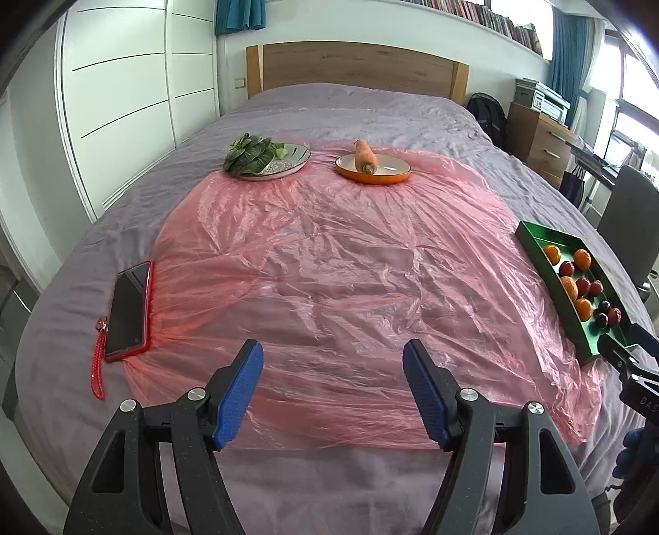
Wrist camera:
Q: Say the depth of the headboard near (354, 68). Use cm.
A: 126.3
Q: Of the surface at (384, 82) and the bed near (329, 103), which lies nearer to the camera?
A: bed near (329, 103)
Q: Give the 3D distance separating the surface at (456, 289) and the headboard near (354, 68). Use cm.
A: 172.2
Q: Depth check: which is nearer the camera, the surface at (230, 479) or the surface at (371, 281)?
A: surface at (230, 479)
Q: Find the distance between the surface at (316, 403) and the camera. Use cm.
A: 19.4
Q: depth from camera for the surface at (288, 395)
Use cm.
A: 19.7
Q: Pick the farther one: the surface at (152, 386) or the surface at (456, 289).
A: surface at (456, 289)
Q: How far would I have to move to get from the surface at (288, 395) to the bed near (329, 103) in a straight line (cm)?
A: 137.0
